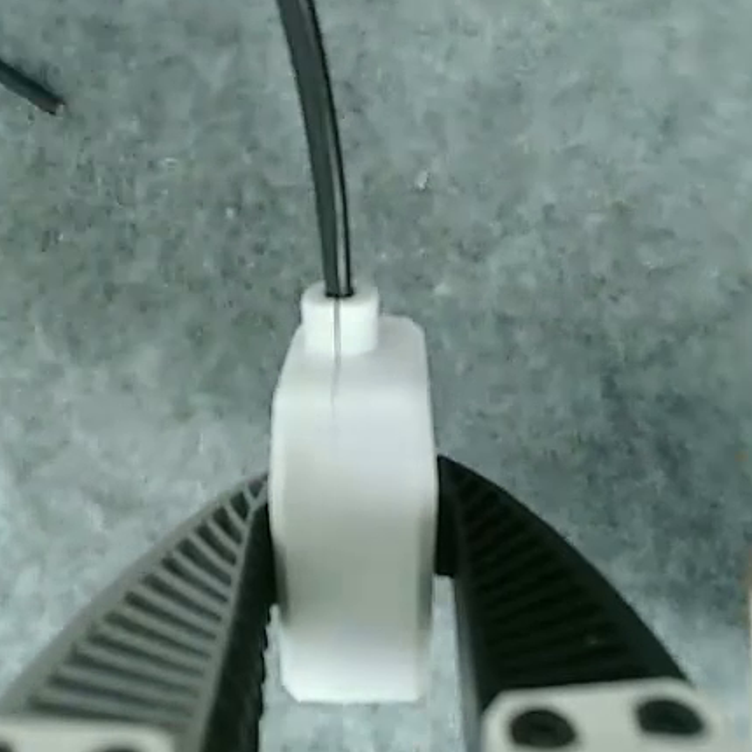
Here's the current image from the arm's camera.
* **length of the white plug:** 6 cm
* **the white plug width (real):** 2 cm
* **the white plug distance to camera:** 11 cm
